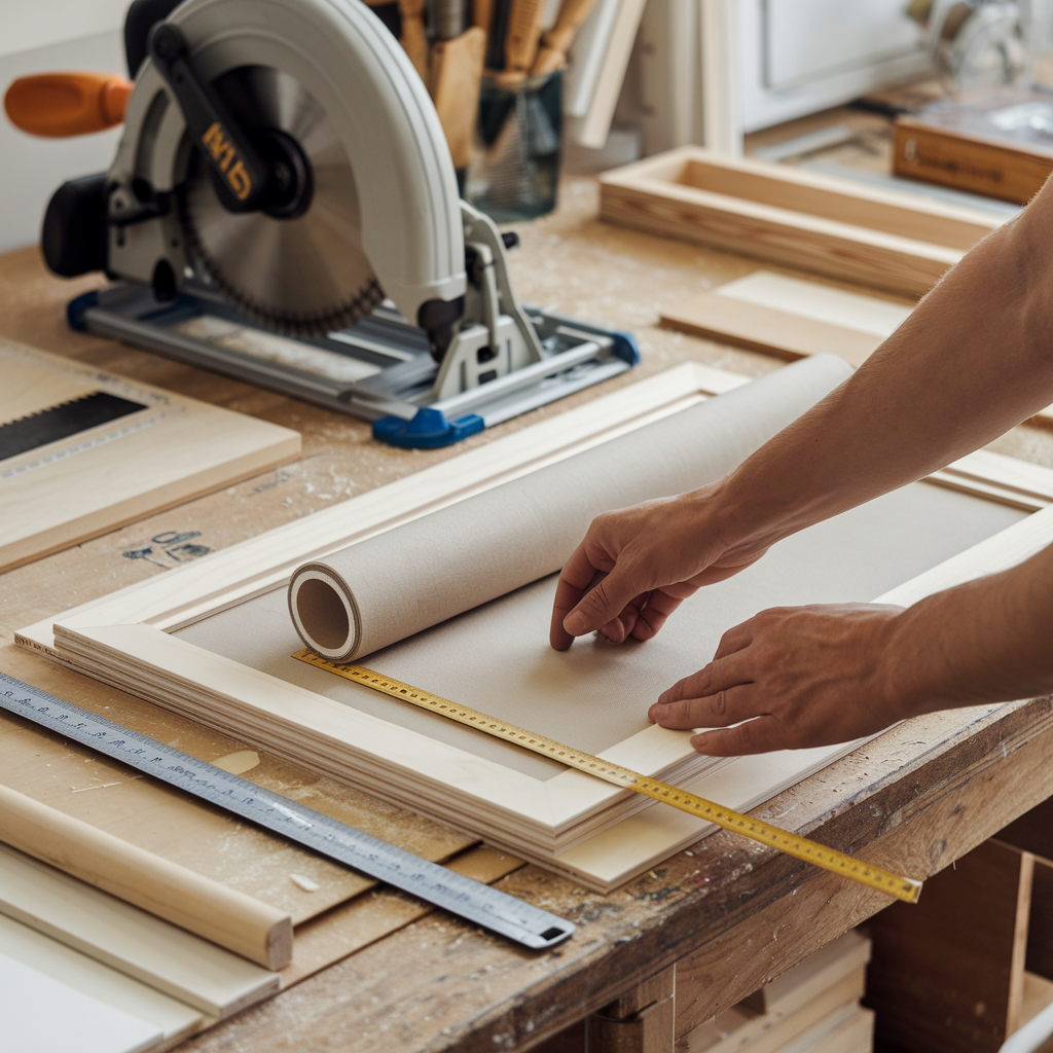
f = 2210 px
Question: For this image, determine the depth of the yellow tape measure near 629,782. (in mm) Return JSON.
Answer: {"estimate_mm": 1496}

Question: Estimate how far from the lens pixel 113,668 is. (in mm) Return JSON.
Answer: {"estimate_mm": 1677}

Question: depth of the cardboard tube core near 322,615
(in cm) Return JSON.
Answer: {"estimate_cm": 167.5}

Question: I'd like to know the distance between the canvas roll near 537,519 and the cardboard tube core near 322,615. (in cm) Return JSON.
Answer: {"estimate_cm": 19.3}

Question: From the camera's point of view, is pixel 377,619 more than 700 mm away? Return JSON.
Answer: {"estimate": true}

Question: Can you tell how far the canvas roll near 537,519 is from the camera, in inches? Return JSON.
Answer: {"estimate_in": 68.8}

